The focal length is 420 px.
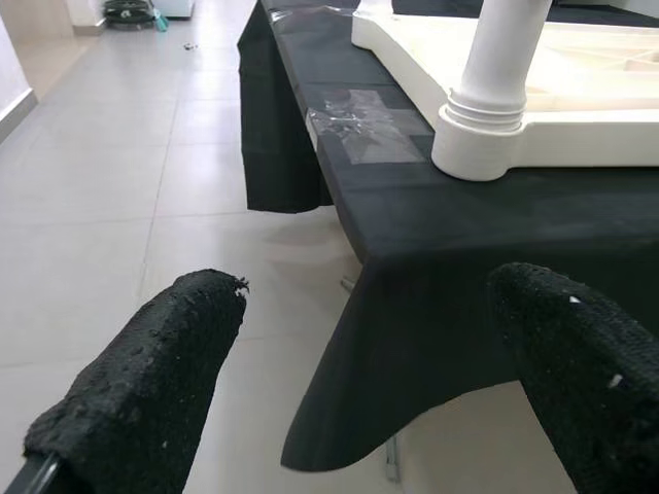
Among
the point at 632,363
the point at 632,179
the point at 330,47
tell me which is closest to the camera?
the point at 632,363

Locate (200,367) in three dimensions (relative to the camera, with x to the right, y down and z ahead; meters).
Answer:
(-0.024, 0.021, 0.079)

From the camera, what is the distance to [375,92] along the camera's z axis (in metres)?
0.39

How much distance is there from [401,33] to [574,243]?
1.086 feet

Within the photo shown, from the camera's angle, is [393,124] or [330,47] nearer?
[393,124]

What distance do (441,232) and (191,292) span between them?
0.560 ft

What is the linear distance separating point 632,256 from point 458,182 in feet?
0.35

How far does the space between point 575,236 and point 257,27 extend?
827 millimetres

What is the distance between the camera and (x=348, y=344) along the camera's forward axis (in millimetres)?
237

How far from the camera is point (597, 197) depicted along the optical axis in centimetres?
26.5

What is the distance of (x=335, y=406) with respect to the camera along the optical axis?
260mm

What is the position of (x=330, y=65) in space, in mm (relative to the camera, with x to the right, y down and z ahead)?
(2, -207, 452)

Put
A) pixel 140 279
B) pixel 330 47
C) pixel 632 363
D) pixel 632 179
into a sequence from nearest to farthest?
pixel 632 363
pixel 632 179
pixel 330 47
pixel 140 279

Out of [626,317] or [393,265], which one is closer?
[626,317]

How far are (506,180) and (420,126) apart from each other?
0.09 metres

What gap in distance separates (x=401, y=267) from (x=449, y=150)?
0.10 meters

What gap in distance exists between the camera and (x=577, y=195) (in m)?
0.27

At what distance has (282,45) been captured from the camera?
20.48 inches

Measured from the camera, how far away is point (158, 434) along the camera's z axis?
65mm

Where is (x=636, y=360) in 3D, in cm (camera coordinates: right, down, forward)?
(4.6, 1.6, 6.2)

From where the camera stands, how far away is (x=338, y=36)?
55.0cm

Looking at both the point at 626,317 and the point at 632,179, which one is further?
the point at 632,179

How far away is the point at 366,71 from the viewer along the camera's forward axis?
442mm
